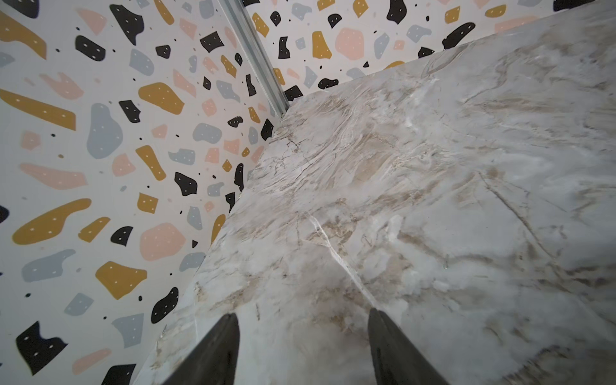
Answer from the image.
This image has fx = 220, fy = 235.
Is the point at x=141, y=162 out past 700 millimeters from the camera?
No
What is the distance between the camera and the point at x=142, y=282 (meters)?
It's about 0.289 meters away.
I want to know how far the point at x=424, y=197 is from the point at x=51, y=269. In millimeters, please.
Roughly 389 millimeters.
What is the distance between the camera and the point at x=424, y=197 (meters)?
It's about 0.220 meters away.
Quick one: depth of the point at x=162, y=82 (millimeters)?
About 325 millimeters from the camera.
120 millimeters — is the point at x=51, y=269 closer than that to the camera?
No
